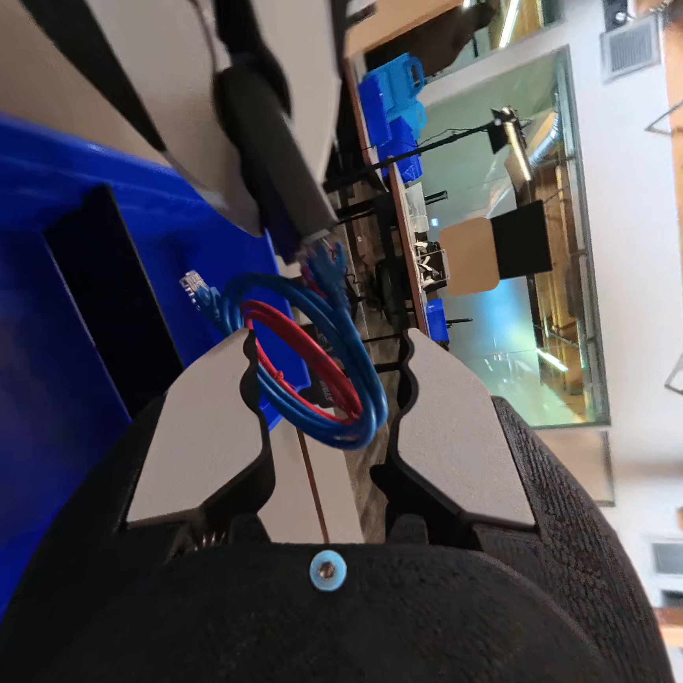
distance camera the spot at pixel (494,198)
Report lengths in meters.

3.5

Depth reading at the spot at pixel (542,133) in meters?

3.4

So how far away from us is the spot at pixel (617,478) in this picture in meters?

3.5

